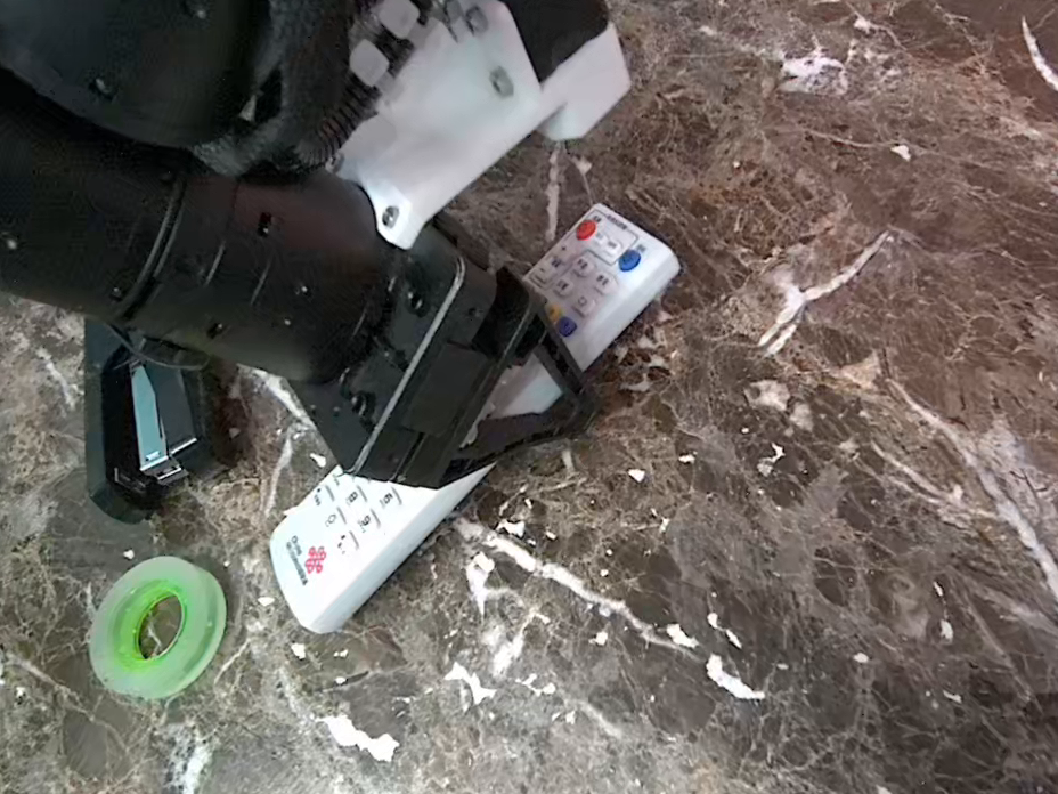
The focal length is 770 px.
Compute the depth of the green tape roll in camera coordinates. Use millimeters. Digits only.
313
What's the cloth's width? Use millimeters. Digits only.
no cloth visible
